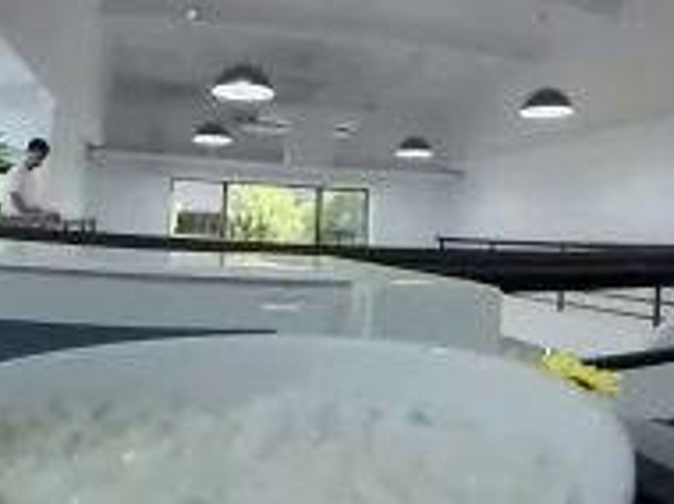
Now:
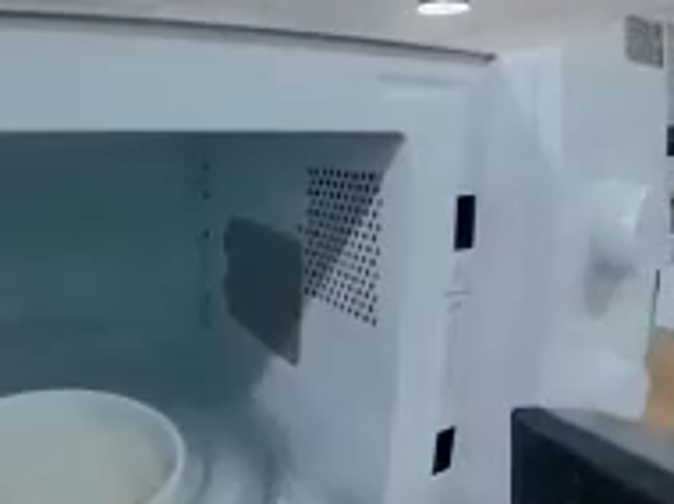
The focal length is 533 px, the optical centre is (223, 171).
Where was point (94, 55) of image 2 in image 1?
[97, 292]
